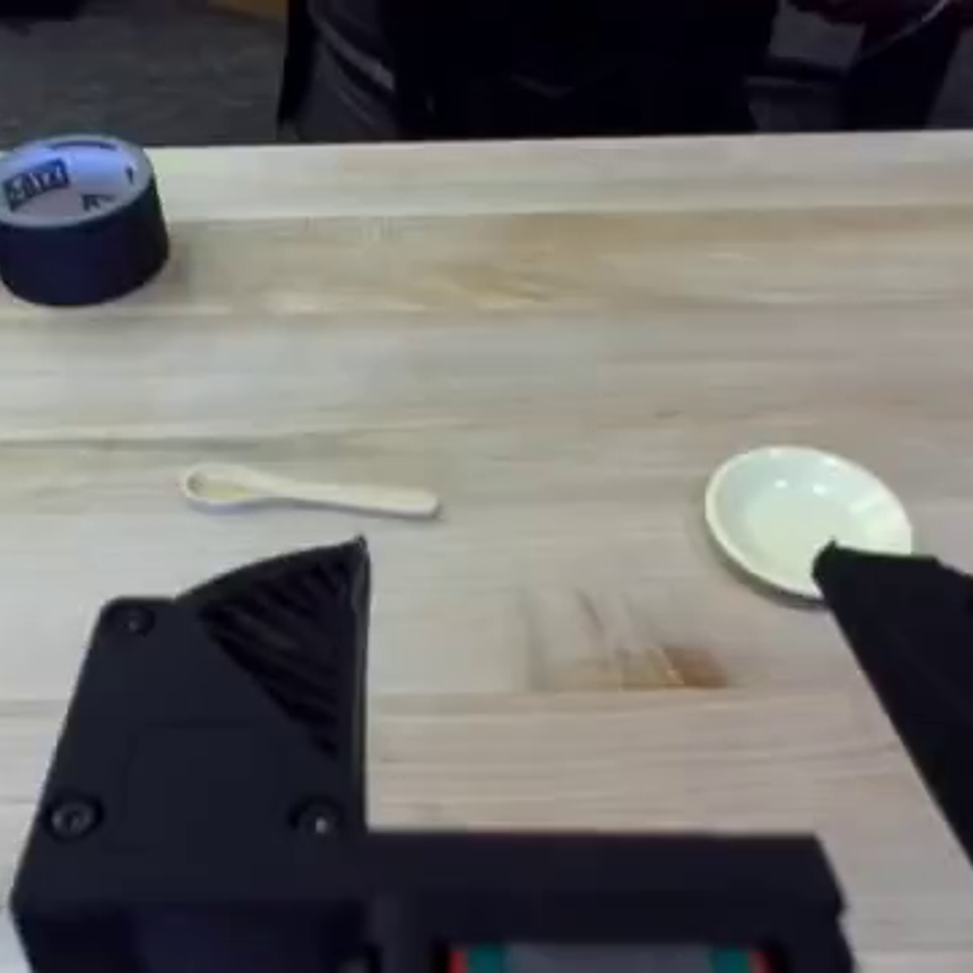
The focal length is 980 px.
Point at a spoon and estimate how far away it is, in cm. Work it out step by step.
Position in the image: (222, 487)
Endpoints: (182, 486), (433, 496)
Size in the image = sqrt((433 - 182)**2 + (496 - 486)**2) = 251 px
Actual size ~ 10.9 cm
Depth = focal length * actual size / size in the image = 980 * 10.9 / 251 = 42.6 cm
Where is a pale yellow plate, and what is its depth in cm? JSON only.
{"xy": [793, 498], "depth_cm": 41.3}
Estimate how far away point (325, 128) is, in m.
1.50
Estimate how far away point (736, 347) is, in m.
0.49
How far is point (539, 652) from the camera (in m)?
0.37
